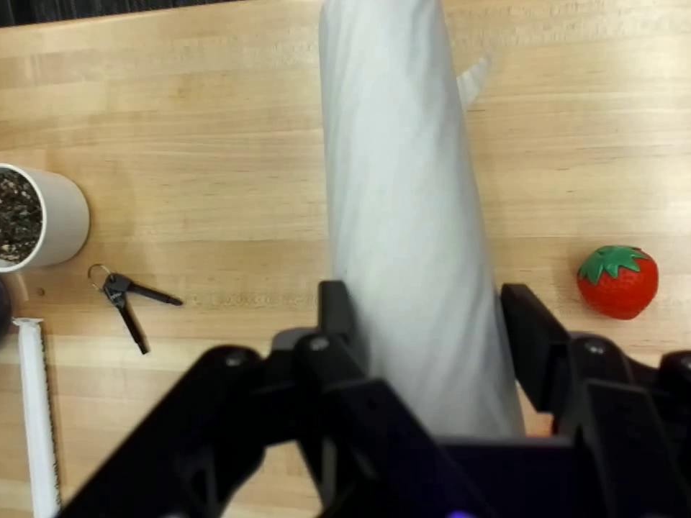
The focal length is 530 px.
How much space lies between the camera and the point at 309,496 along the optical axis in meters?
0.414

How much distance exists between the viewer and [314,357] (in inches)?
4.65

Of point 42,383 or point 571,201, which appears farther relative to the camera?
point 42,383

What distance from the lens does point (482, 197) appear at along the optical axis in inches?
14.81

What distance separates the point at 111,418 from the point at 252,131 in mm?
267

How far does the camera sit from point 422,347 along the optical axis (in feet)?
0.470

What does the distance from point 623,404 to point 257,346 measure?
339mm

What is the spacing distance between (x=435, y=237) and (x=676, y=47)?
0.300 m

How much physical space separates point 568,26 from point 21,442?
0.548 meters

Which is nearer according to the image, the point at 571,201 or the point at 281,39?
the point at 571,201

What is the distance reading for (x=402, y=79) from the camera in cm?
16.8

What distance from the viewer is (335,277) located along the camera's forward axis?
6.52 inches

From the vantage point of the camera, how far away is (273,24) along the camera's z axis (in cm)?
39.3

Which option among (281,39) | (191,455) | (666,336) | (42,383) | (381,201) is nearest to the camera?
(191,455)

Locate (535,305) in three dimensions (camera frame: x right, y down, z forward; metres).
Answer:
(0.053, 0.013, 0.150)

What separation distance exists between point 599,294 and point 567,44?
0.168 metres

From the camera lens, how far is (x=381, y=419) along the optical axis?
0.300ft

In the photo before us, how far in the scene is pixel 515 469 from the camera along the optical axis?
89 mm

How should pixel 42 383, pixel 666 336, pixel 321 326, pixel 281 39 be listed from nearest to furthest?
pixel 321 326 < pixel 666 336 < pixel 281 39 < pixel 42 383

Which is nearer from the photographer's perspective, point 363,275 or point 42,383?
point 363,275

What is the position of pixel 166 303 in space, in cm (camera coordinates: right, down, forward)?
(-14.4, 3.6, 42.2)

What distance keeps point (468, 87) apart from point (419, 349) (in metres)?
0.279

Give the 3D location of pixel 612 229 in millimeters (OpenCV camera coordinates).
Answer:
(181, -20, 363)
